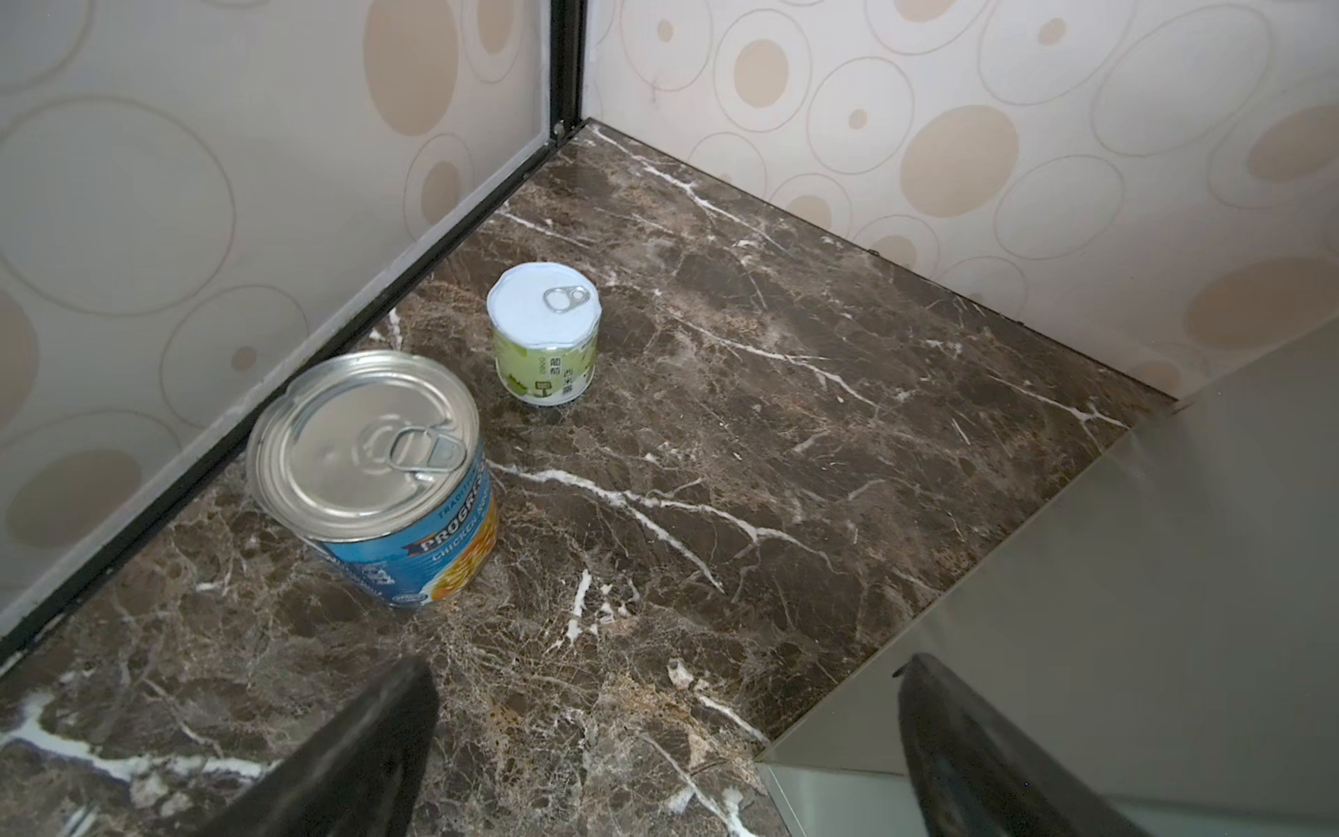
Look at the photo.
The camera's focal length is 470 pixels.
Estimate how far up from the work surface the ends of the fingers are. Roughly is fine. approximately 20 cm
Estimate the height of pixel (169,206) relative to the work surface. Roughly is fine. approximately 9 cm
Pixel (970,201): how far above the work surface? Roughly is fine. approximately 7 cm
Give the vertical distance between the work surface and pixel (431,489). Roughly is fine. approximately 11 cm
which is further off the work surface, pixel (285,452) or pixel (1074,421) pixel (285,452)
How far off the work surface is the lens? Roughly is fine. approximately 30 cm
